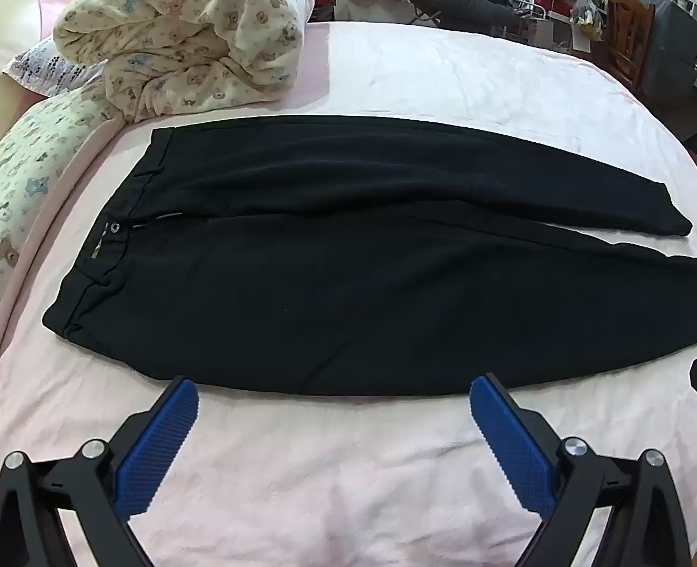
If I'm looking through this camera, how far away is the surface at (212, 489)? 24.9 centimetres
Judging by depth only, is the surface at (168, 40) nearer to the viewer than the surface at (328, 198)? no
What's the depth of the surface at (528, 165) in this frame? 46.4 centimetres
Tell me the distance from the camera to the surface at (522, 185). 43.5 centimetres
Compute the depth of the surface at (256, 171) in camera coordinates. 43.5 centimetres
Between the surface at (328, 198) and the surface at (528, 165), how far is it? 33.8 centimetres
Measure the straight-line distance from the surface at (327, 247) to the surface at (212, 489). 29.1 centimetres
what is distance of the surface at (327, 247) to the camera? 38.5 centimetres
